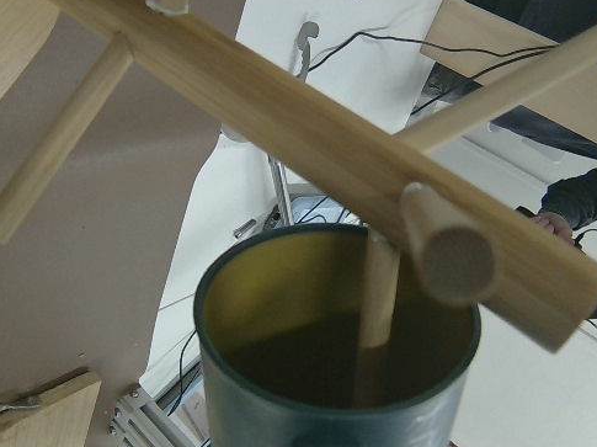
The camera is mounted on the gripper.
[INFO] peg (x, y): 378,287
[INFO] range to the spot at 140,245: 496 millimetres
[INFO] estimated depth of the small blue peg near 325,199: not found
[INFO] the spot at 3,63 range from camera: 297 millimetres
